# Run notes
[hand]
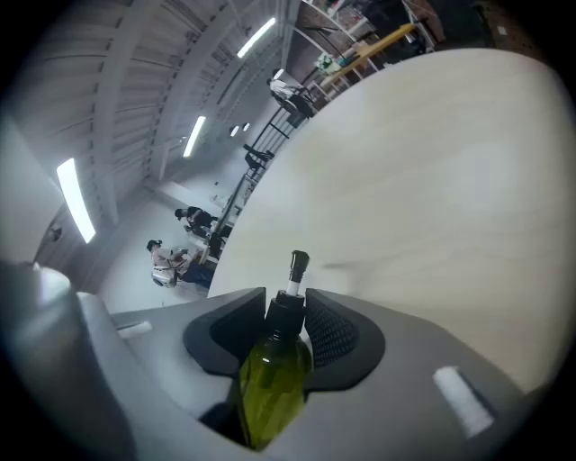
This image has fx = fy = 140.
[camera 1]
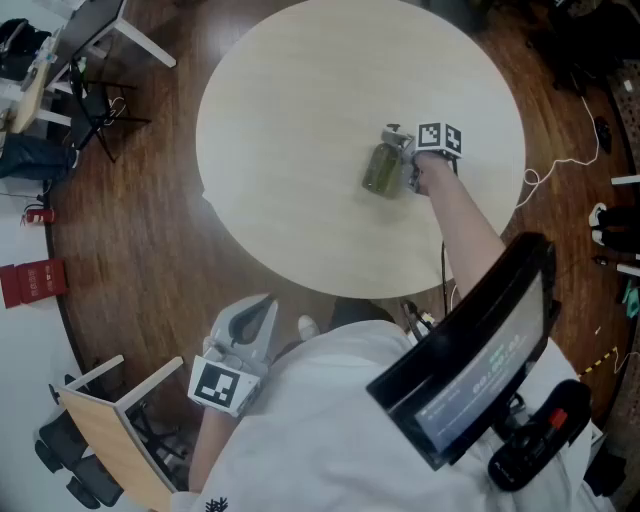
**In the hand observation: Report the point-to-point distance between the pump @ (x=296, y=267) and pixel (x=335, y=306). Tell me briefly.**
They're about 4.1 cm apart.

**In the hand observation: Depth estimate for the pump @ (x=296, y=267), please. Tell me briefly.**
Approximately 10.6 cm.

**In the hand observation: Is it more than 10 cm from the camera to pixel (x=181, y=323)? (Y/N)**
N

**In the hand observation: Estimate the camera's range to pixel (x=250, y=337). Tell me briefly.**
I'd estimate 9.0 cm.

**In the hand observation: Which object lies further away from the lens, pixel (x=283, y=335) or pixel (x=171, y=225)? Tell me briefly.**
Pixel (x=171, y=225) is further.

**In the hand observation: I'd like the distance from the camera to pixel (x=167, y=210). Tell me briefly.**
Maybe 221.8 cm.

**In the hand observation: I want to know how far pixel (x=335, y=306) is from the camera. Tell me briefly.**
Around 7.9 cm.

